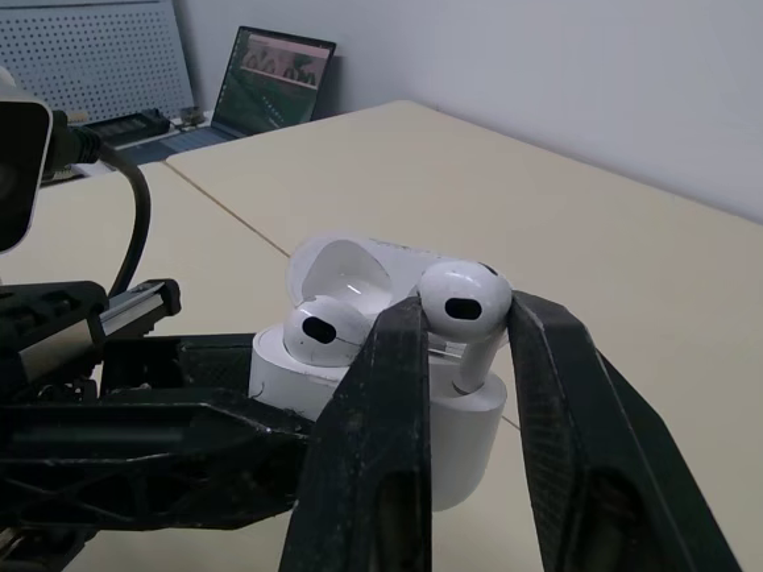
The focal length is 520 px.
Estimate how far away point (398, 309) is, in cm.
8.6
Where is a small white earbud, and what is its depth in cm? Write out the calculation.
Position in the image: (326, 331)
Endpoints: (308, 364), (340, 301)
Size in the image = √((340 - 308)² + (364 - 301)²) = 71 px
Real size ≈ 1.4 cm
Distance = focal length · real size / size in the image = 520 · 1.4 / 71 = 10.3 cm
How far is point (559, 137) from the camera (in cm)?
68.2
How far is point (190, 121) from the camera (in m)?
1.10
